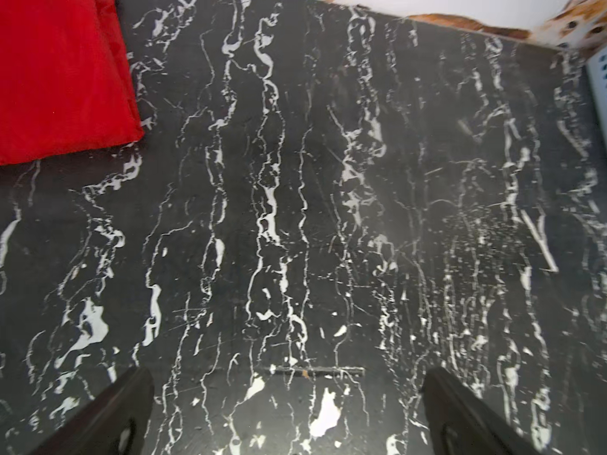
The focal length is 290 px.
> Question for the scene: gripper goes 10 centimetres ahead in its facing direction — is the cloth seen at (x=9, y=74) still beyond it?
Yes
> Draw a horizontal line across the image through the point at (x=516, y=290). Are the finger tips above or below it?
Below
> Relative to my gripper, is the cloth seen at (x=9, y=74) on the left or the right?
left
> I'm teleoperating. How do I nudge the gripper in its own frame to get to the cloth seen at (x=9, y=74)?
24.8 centimetres to the left, 8.2 centimetres up and 21.9 centimetres forward
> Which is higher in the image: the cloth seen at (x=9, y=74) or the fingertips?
The cloth seen at (x=9, y=74)
